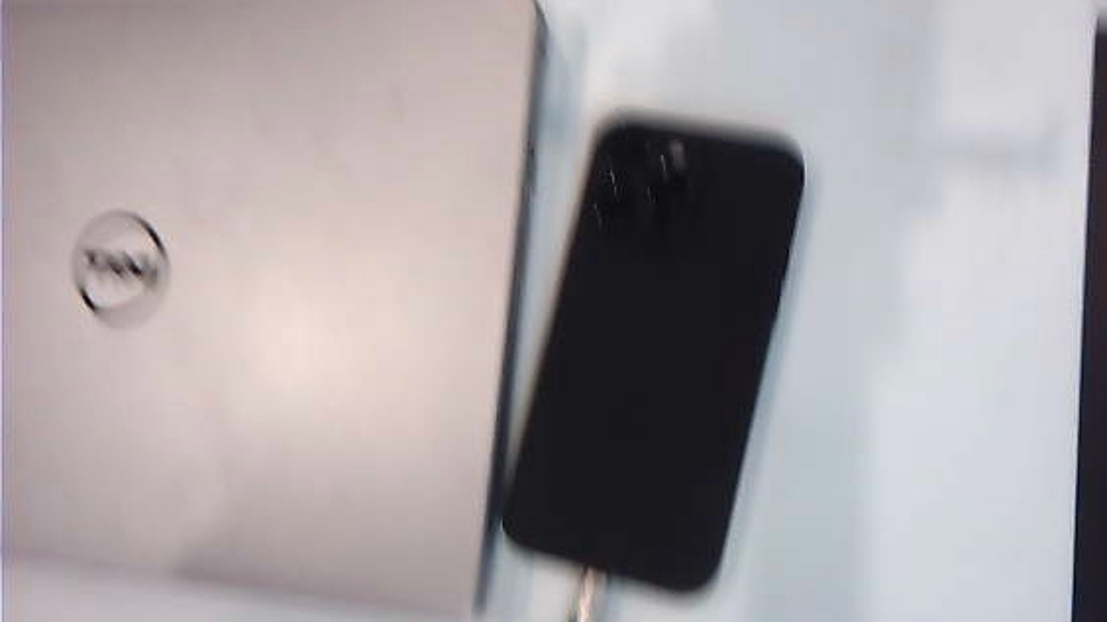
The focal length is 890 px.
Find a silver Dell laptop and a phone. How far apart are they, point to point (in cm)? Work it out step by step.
Silver Dell laptop: pixel (263, 179), depth ≈ 34.9 cm
Phone: pixel (678, 258), depth ≈ 32.1 cm
Gap across the image ≈ 16.3 cm
Depth gap = 34.9 − 32.1 = 2.8 cm
Total distance = √(gap across the image² + depth gap²) = √(16.3² + 2.8²) = 16.5 cm
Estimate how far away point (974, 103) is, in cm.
31.9
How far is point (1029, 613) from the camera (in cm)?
29.1
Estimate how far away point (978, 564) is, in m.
0.297
